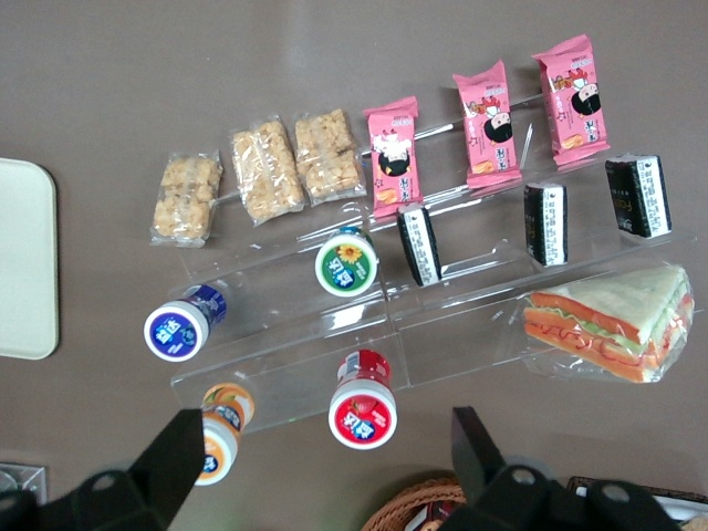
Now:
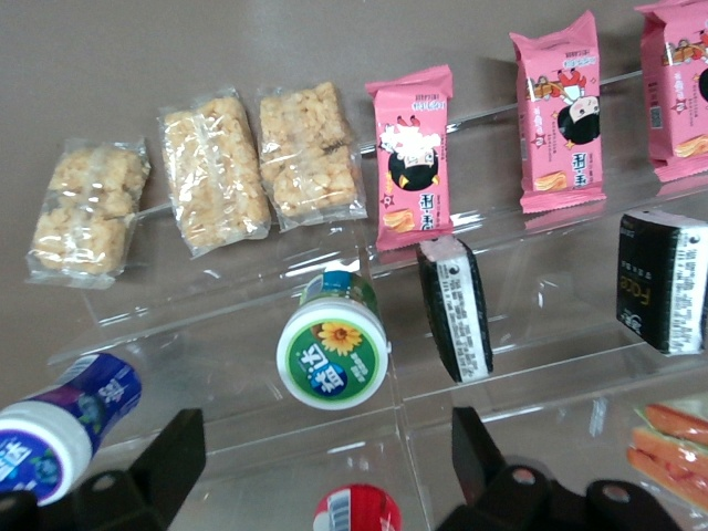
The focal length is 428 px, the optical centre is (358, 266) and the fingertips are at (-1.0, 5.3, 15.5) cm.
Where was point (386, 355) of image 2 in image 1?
[376, 264]
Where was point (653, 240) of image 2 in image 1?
[533, 197]
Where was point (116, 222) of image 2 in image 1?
[205, 205]
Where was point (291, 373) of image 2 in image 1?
[323, 275]
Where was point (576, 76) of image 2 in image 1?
[494, 101]
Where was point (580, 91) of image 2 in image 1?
[497, 109]
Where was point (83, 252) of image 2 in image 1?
[186, 224]
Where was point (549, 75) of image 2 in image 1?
[476, 101]
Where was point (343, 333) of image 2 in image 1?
[351, 251]
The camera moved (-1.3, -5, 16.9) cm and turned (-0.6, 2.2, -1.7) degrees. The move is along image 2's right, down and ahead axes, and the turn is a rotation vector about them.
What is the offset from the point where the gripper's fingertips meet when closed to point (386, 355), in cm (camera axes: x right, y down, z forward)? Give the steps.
Match in image 1: (376, 264)
Lens distortion: small
Corrected for the turn = (376, 264) rotated by (0.6, -2.2, 1.7) degrees = (360, 260)
Parallax in y = 260 - 355 = -95 px
Pixels from centre = 260 - 266 = -6 px
Depth = (focal length × move down - pixels from centre × move ahead) / parallax = (428 × (-5) - (-6) × 16.9) / (-95) = (-2140 - (-101.4)) / (-95) = -2038.6 / (-95) = 21.5 cm
Right of the camera = (x - centre x) × depth / focal length = (386 - 358) × 21.5 / 428 = 1.4 cm
Down from the camera = (y - centre y) × depth / focal length = (355 - 266) × 21.5 / 428 = 4.5 cm
Offset = (right, down, depth) - fingertips = (1.4, 4.5, 21.5) - (-1.0, 5.3, 15.5) = (2.4, -0.8, 6.0) cm
Between the fingers? no
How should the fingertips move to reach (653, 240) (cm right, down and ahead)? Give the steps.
Match in image 1: (533, 197)
Lens distortion: small
Corrected for the turn = (533, 197) rotated by (0.6, -2.2, 1.7) degrees = (516, 198)
Parallax in x = 516 - 653 = -137 px
Pixels from centre = 516 - 358 = 158 px
Depth = (focal length × move right - pixels from centre × move ahead) / parallax = (428 × (-1.3) - 158 × 16.9) / (-137) = (-556.4 - 2670.2) / (-137) = -3226.6 / (-137) = 23.6 cm
Right of the camera = (x - centre x) × depth / focal length = (653 - 358) × 23.6 / 428 = 16.3 cm
Down from the camera = (y - centre y) × depth / focal length = (240 - 266) × 23.6 / 428 = -1.4 cm
Offset = (right, down, depth) - fingertips = (16.3, -1.4, 23.6) - (-1.0, 5.3, 15.5) = (17.3, -6.7, 8.1) cm
Between the fingers? no
